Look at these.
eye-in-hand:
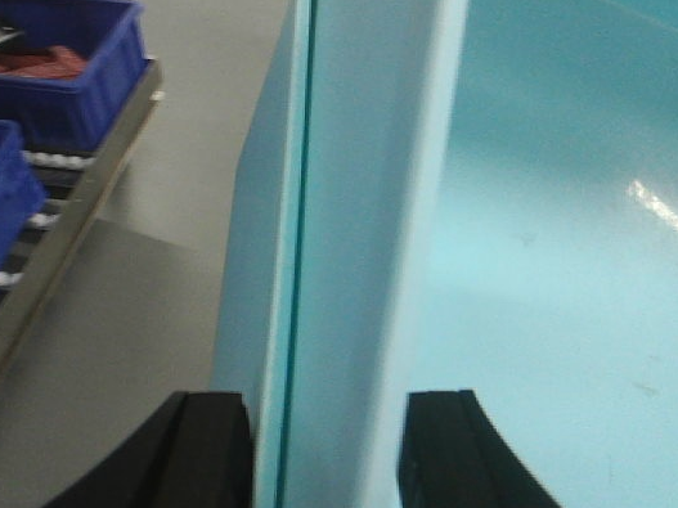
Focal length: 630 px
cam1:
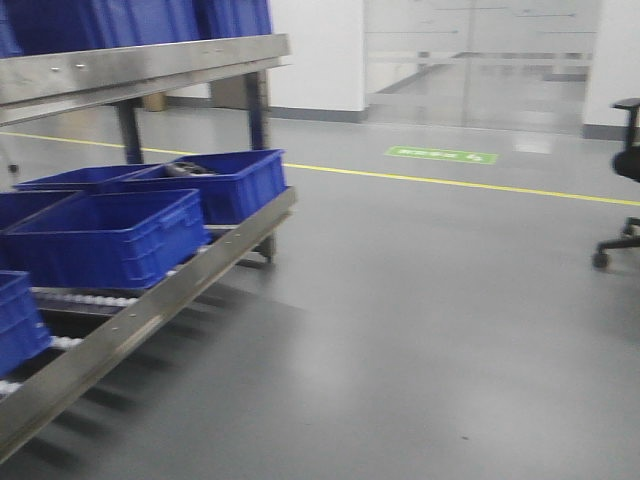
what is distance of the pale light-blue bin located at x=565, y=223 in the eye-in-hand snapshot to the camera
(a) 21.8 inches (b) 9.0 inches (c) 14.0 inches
(b)

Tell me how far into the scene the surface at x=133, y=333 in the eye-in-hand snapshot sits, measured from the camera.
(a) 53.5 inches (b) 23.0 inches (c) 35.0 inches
(a)

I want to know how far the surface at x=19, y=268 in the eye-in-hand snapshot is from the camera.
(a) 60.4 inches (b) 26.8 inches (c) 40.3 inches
(c)

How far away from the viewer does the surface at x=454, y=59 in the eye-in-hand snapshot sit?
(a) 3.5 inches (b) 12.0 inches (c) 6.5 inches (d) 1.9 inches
(a)

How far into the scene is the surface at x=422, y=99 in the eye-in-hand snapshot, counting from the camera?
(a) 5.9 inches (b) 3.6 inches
(b)

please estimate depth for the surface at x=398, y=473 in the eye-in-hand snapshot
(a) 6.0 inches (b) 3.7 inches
(b)

